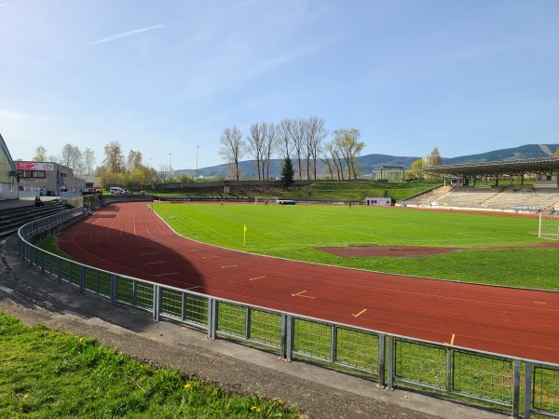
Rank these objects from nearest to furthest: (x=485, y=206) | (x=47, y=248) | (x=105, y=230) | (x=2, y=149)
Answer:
1. (x=47, y=248)
2. (x=105, y=230)
3. (x=2, y=149)
4. (x=485, y=206)

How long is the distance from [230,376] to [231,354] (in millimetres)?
1122

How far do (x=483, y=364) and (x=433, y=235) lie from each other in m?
27.5

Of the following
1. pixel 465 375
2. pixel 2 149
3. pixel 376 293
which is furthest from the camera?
pixel 2 149

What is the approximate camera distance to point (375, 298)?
1431cm

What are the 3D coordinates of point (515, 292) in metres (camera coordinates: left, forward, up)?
(-9.64, 15.34, -3.40)

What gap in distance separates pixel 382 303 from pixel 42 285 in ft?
38.4

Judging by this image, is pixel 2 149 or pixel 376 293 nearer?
pixel 376 293

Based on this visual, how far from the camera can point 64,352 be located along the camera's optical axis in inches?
276

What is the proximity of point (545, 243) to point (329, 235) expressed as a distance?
54.3 feet

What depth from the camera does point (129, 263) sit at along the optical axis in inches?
770

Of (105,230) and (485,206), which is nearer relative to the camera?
(105,230)

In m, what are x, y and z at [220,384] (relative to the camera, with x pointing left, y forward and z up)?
(0.96, 6.11, -2.84)

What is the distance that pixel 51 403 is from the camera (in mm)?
5426

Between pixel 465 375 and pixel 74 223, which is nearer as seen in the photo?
pixel 465 375

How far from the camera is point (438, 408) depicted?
5781 mm

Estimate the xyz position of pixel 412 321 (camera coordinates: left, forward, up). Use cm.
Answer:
(-422, 1195, -357)

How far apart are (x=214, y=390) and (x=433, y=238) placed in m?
29.0

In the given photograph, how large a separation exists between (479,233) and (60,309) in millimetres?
35153

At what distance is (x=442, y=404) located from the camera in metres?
5.91

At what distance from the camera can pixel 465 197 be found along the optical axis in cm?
7956

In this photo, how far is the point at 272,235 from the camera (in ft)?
105

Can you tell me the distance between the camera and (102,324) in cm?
872
